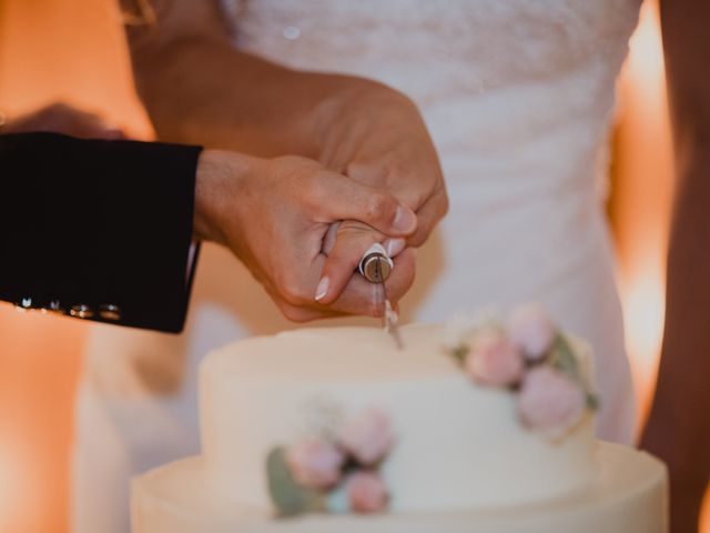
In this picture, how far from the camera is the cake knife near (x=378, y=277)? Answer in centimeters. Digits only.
96.6
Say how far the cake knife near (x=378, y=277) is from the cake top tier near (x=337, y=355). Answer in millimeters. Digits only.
103
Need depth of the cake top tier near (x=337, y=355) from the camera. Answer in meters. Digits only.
0.874
